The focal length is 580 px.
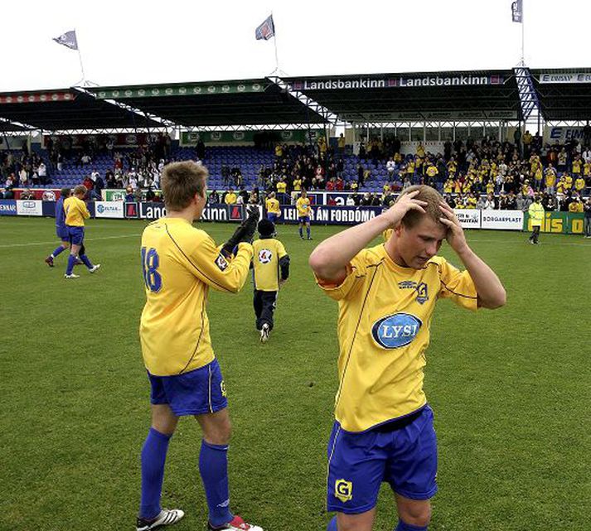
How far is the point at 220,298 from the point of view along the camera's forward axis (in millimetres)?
11164

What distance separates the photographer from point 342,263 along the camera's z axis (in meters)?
2.53

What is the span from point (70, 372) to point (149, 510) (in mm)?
3493

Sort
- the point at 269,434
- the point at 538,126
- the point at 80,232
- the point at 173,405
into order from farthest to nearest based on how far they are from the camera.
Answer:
1. the point at 538,126
2. the point at 80,232
3. the point at 269,434
4. the point at 173,405

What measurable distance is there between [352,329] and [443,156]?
1458 inches

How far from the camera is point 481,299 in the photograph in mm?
2971

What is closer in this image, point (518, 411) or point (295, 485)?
point (295, 485)

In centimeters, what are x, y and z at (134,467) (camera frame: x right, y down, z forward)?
(-128, 161, 463)

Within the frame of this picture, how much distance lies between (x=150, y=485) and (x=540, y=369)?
4.93 m

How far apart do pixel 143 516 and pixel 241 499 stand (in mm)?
734

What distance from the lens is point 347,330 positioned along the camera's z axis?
2848 millimetres

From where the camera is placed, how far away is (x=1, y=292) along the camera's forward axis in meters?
11.8

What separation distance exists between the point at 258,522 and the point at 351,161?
122 feet

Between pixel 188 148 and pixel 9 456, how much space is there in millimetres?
43191

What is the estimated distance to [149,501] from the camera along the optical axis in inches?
148

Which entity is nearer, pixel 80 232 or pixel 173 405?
pixel 173 405

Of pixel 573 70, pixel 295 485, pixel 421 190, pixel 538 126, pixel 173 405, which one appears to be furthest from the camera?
pixel 538 126

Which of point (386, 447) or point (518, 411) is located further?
point (518, 411)

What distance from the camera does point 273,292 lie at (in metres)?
8.35

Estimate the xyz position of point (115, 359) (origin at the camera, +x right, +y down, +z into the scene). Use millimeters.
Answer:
(-2258, 1186, 7316)

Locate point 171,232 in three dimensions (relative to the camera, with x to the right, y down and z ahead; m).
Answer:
(-0.74, -0.20, 3.48)

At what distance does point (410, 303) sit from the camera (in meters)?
2.82

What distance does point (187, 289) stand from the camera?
139 inches
